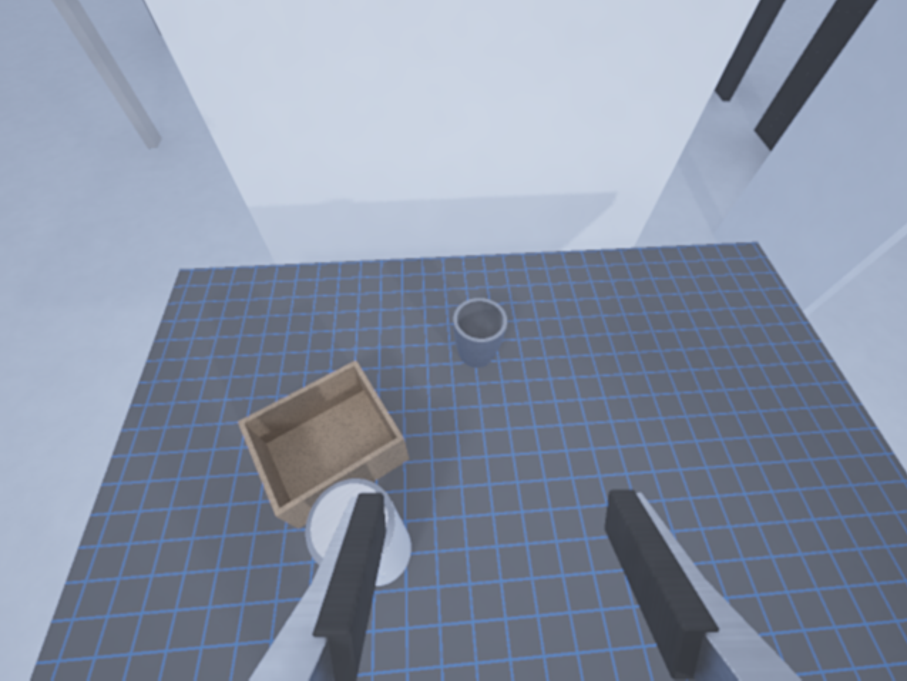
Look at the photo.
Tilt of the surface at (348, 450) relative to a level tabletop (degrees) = 0°
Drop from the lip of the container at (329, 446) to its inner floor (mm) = 53 mm
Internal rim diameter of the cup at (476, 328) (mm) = 46 mm
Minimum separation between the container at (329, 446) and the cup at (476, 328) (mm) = 96 mm
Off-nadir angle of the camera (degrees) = 33°
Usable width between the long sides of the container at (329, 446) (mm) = 83 mm
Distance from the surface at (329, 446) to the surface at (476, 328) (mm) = 194 mm
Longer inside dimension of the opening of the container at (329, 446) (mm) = 104 mm
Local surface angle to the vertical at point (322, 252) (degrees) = 0°
